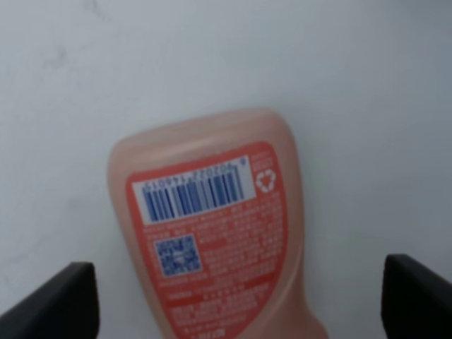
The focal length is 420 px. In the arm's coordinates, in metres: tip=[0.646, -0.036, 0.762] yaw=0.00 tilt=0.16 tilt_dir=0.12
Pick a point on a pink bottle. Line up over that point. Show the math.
Pink bottle: pixel (206, 188)
Spot straight below the gripper: (238, 270)
Gap right in the picture ≈ -0.008 m
Gap up in the picture ≈ 0.025 m
Picture right, in the arm's axes = (cos(yaw), sin(yaw)) = (cos(0.00), sin(0.00)) = (1.000, 0.000)
Picture up, in the arm's axes = (-sin(yaw), cos(yaw)) = (0.000, 1.000)
Move = gap right × picture right + gap up × picture up = -0.008 × (1.000, 0.000) + 0.025 × (0.000, 1.000) = (-0.008, 0.025) m
Target = tip + move = (0.646, -0.036) + (-0.008, 0.025) = (0.638, -0.011) m
Distance to move = √((-0.008)² + 0.025²) = 0.026 m
Lined up already (within 0.02 m)? 0.026 ≥ 0.02, so no
